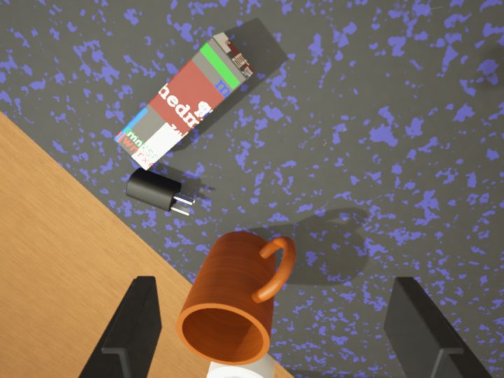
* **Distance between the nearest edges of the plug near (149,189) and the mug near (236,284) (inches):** 1.7
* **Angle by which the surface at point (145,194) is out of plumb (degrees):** 89
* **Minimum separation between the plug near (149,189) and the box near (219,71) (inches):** 0.7
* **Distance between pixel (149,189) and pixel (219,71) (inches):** 4.8
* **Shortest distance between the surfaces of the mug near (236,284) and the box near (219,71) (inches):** 3.8
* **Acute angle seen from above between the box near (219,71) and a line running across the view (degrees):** 41
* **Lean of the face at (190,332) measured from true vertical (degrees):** 0
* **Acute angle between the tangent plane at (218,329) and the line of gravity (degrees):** 1
